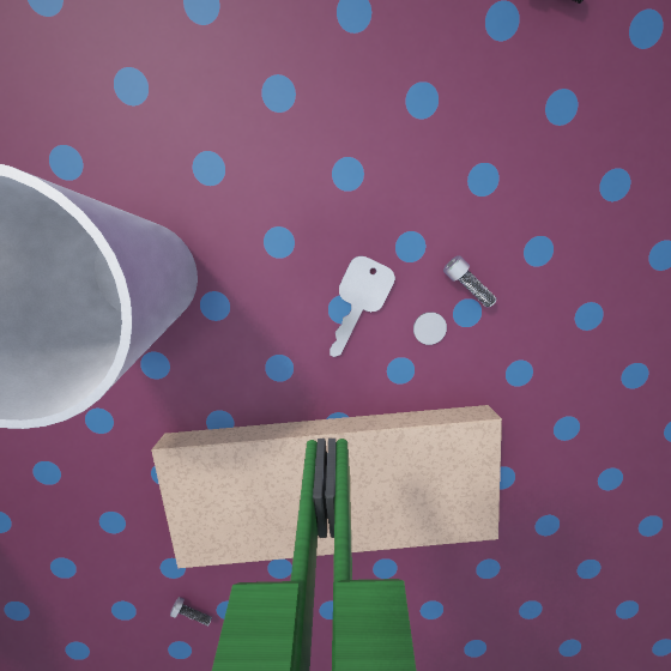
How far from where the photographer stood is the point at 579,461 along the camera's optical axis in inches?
10.00

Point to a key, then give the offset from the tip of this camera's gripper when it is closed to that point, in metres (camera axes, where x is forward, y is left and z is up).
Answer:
[361,295], offset (0.096, -0.017, 0.062)

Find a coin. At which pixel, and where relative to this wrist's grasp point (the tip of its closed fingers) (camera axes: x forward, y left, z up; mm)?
[429,328], offset (103, -58, 43)

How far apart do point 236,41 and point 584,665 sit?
48.3 centimetres

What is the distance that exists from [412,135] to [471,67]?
0.043m

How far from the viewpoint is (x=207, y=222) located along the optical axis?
0.210 meters

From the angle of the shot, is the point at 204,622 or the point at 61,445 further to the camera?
the point at 204,622

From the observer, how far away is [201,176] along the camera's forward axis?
0.670 ft

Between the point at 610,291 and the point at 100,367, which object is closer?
the point at 100,367

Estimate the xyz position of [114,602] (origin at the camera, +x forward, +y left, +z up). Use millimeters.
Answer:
(271, 156, -188)

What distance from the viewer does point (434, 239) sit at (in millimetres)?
216

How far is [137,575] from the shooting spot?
0.266 m

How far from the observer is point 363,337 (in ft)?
0.750

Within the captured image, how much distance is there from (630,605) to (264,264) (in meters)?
0.361

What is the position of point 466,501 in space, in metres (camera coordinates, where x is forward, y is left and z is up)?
(0.235, -0.080, -0.101)

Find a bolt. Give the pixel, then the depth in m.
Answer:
(469, 280), 0.213 m

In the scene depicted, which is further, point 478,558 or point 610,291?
point 478,558

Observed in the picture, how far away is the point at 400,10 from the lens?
188 millimetres

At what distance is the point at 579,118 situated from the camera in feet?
0.665

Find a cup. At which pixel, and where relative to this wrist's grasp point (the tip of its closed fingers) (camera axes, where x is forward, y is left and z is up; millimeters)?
(78, 296), offset (74, 130, 59)

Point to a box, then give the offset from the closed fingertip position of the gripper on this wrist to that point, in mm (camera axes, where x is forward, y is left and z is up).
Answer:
[391, 484], offset (107, -36, -50)

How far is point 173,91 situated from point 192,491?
218 mm
